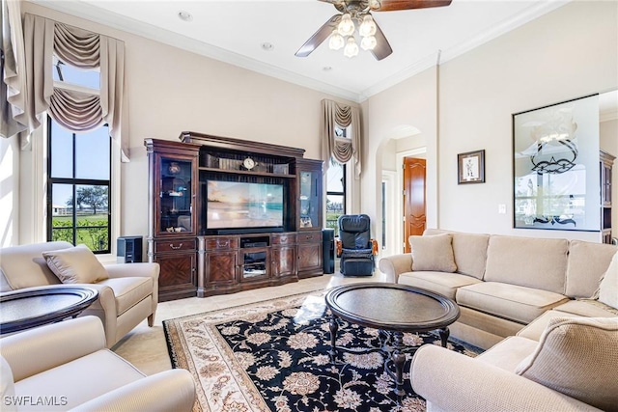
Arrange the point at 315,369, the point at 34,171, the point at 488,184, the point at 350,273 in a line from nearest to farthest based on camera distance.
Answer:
1. the point at 315,369
2. the point at 34,171
3. the point at 488,184
4. the point at 350,273

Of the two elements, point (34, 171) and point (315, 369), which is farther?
point (34, 171)

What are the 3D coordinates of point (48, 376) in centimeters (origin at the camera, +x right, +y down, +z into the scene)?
(-108, 71, 114)

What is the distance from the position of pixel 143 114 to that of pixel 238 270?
2476mm

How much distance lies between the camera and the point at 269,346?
7.50 feet

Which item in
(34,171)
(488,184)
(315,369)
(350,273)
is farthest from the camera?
(350,273)

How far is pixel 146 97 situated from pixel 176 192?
133 cm

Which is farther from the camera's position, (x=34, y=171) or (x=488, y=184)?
(x=488, y=184)

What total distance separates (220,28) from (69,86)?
196 centimetres

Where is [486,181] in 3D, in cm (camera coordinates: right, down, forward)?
(243, -33, 374)

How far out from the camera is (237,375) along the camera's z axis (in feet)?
6.23

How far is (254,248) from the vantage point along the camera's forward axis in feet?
13.2

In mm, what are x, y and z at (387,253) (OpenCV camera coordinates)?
(1891, 1137, 6555)

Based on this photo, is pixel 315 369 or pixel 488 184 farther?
pixel 488 184

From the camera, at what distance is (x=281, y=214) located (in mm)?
4699

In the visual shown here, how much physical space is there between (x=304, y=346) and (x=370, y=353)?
0.54 m

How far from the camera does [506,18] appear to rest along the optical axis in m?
3.38

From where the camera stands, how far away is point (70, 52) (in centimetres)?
315

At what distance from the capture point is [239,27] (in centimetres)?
362

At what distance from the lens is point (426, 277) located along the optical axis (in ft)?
9.18

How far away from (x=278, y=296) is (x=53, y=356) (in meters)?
2.58

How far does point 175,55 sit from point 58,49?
4.19 feet

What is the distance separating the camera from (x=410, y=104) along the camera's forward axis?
4.73 metres
